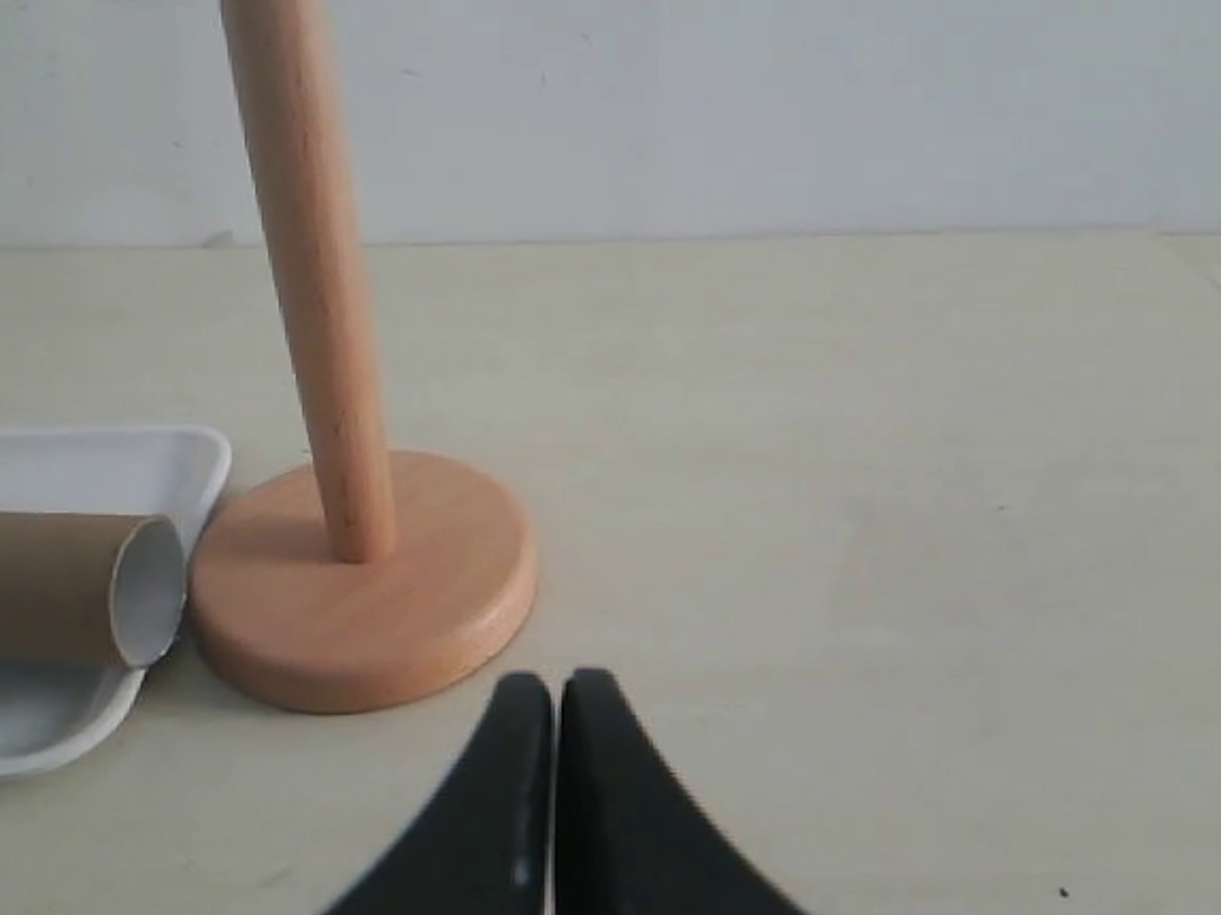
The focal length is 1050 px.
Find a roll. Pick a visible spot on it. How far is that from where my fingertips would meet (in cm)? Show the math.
Where the fingertips would meet: at (560, 744), depth ≈ 12.0 cm
Roll: at (7, 586), depth ≈ 32.9 cm
Ahead = object depth - fingertip depth = 32.9 - 12.0 = 20.9 cm
Right of the fingertips ≈ -17.3 cm
Down from the fingertips ≈ 0.5 cm
Total distance = sqrt(ahead^2 + right^2 + down^2) = sqrt(20.9^2 + (-17.3)^2 + 0.5^2) = 27.1 cm
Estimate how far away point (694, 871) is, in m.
0.08
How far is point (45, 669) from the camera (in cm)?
36.7
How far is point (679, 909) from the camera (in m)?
0.07
